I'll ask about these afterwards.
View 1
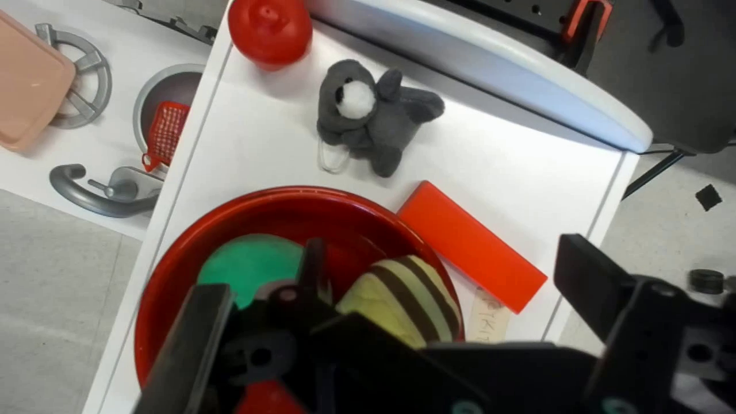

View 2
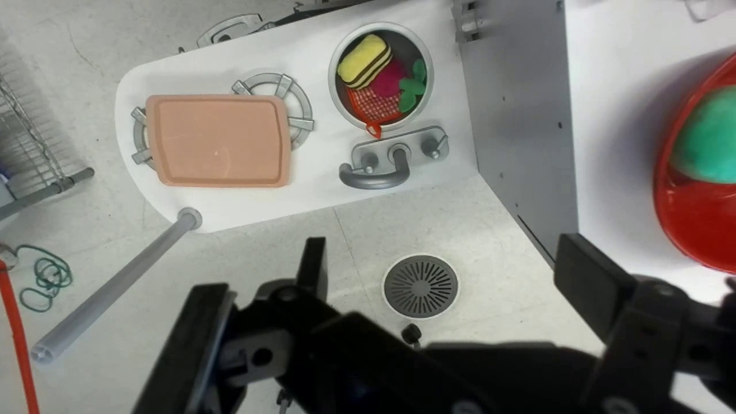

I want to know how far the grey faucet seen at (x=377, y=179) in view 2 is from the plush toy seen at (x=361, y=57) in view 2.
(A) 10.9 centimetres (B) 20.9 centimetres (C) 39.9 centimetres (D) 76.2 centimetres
(B)
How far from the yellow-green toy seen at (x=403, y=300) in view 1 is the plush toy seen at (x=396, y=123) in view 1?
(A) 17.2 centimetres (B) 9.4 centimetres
(B)
